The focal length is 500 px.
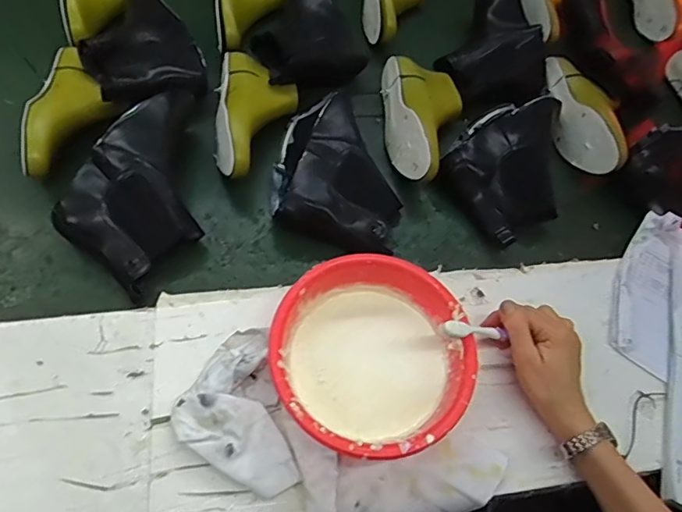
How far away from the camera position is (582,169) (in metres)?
0.741

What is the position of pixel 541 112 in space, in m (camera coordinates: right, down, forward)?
(0.280, -0.201, 0.702)

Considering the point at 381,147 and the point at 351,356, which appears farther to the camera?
the point at 381,147

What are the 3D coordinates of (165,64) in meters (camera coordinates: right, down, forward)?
(-0.244, -0.267, 0.699)

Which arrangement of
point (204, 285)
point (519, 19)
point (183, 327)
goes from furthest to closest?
point (519, 19) > point (204, 285) > point (183, 327)

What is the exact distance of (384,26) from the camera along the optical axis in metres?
0.810

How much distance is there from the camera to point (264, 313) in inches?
21.68

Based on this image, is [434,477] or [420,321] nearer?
[434,477]

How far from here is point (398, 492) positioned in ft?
1.548

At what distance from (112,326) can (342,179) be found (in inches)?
12.50

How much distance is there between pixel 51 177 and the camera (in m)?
0.658

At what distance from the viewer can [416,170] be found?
0.659 meters

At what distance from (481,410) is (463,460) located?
5.7cm

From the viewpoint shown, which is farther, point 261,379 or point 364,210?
point 364,210

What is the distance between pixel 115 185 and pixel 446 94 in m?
0.484

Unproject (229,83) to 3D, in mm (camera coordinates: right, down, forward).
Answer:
(-157, -243, 710)

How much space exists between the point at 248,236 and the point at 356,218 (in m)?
0.141

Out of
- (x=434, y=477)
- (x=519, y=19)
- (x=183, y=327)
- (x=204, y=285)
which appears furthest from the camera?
(x=519, y=19)

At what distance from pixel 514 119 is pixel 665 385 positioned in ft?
1.228

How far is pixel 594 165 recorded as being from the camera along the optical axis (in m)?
0.723

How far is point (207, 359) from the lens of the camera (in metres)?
0.518

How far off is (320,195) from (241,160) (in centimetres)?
10.9

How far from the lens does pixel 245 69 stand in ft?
2.398
